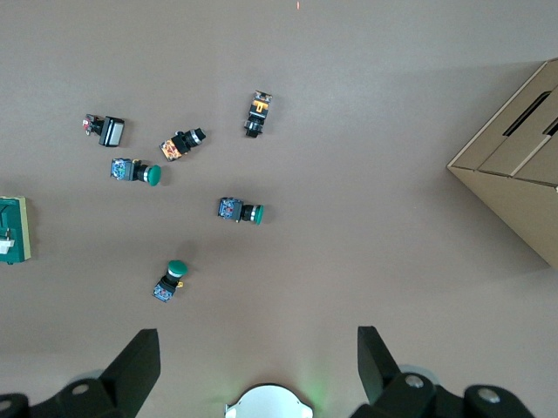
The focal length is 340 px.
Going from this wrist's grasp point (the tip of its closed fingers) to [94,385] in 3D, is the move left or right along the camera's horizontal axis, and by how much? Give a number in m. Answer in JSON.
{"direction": "left", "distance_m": 0.049}

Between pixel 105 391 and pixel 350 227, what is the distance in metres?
0.579

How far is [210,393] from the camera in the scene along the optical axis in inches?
28.75

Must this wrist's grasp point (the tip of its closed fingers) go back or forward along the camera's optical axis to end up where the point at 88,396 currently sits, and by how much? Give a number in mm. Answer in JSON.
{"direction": "back", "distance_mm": 64}

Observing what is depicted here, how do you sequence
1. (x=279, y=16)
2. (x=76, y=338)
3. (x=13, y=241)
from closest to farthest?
(x=279, y=16) → (x=13, y=241) → (x=76, y=338)

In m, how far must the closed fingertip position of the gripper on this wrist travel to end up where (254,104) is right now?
0.466

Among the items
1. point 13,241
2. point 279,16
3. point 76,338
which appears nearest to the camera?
point 279,16

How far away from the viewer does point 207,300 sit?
68.0 centimetres

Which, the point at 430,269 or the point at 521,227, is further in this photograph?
the point at 430,269

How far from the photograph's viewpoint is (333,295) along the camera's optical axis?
26.88 inches

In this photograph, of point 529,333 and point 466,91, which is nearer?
point 466,91

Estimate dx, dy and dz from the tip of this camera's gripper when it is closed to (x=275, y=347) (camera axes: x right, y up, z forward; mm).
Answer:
(0, -228, 543)

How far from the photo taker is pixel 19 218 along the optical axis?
0.616m

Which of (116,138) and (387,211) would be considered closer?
(116,138)

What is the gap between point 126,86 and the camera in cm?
58.5

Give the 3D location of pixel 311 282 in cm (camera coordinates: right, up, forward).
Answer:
(6.1, -14.4, 67.5)

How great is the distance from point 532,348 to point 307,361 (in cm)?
48.4

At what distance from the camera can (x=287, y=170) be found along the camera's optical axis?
0.623 m

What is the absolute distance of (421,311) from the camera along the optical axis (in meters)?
0.694

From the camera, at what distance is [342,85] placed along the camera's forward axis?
591mm

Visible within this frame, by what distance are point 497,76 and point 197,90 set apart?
1.739 feet

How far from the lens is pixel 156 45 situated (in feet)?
1.875

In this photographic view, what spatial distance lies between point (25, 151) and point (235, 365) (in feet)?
1.910

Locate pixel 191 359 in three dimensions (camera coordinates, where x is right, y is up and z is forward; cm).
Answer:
(-19.0, -31.5, 71.0)

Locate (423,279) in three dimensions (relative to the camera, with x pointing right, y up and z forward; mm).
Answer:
(287, -139, 678)

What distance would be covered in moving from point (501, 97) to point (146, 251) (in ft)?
2.353

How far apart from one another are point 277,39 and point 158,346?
0.553m
